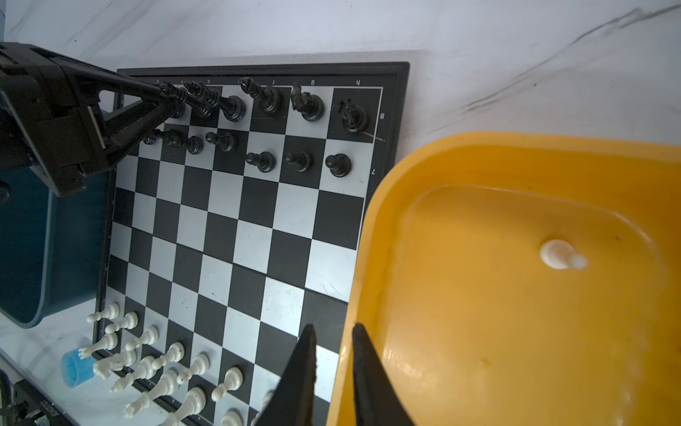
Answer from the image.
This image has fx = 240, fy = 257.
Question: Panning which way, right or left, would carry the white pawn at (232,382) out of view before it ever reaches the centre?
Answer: Right.

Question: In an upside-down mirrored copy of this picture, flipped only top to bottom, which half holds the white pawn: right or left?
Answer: Left.

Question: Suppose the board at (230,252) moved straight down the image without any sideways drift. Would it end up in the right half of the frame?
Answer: No.

